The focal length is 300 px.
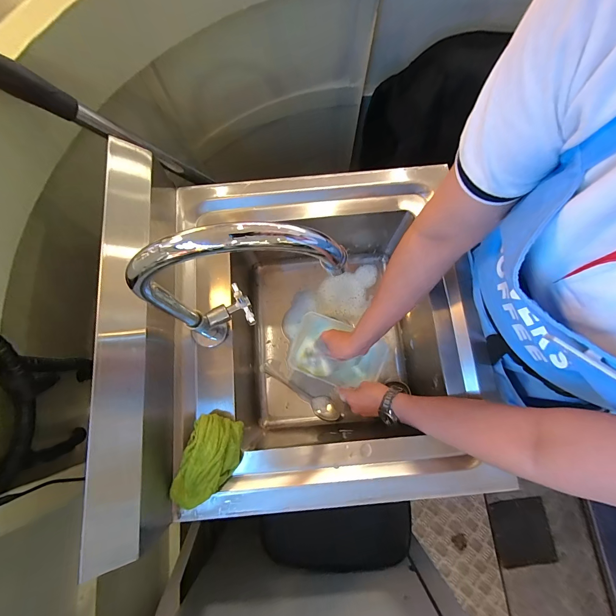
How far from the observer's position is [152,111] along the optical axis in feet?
1.713

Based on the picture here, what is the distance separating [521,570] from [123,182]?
1664 mm

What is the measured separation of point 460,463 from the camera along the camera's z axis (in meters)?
0.412

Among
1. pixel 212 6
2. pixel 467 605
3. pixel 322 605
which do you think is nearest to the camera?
pixel 212 6

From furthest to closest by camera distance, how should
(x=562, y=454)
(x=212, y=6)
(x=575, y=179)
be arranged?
(x=212, y=6) > (x=562, y=454) > (x=575, y=179)

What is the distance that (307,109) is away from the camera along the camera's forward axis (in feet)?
2.383

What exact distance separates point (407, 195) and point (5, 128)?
1.736 ft

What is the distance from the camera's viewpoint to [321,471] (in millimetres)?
416

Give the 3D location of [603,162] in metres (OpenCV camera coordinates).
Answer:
(0.177, -0.087, 0.180)

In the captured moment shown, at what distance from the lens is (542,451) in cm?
28.6

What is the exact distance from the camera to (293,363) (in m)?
0.583

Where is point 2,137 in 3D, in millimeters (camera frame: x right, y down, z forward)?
(-344, -192, 337)

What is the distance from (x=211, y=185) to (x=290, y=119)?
15.14 inches

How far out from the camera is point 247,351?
638 mm

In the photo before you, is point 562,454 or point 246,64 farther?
point 246,64

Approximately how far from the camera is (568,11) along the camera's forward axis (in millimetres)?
152

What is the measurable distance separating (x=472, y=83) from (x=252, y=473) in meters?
0.730

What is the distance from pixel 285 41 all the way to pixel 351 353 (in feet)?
1.925

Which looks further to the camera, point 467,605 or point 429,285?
point 467,605

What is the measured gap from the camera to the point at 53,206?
46.6 cm

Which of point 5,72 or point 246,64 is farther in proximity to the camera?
point 246,64

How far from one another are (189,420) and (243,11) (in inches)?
25.01

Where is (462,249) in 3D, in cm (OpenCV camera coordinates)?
(18.7, -7.1, 36.3)
